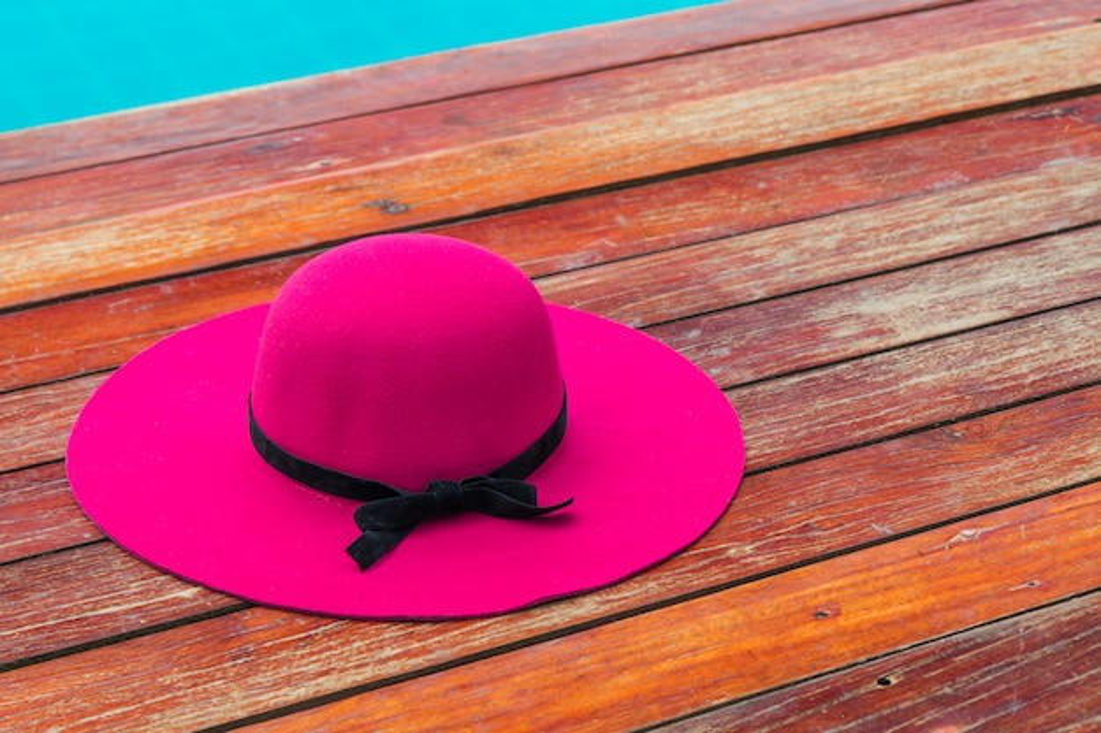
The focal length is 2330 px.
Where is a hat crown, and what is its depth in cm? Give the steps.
Location: (407, 361)
Endpoints: (255, 368), (554, 357)
Span in pixels = √((554 - 255)² + (368 - 357)²) = 299 px
Actual span ≈ 17.6 cm
Depth = focal length × actual span / span in pixels = 2330 × 17.6 / 299 = 137.2 cm
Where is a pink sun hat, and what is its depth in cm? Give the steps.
Location: (405, 440)
Endpoints: (72, 445), (737, 440)
Span in pixels = √((737 - 72)² + (445 - 440)²) = 665 px
Actual span ≈ 39.4 cm
Depth = focal length × actual span / span in pixels = 2330 × 39.4 / 665 = 138.0 cm
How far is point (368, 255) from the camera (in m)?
1.39
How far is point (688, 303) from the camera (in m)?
1.69
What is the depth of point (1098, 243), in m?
1.77
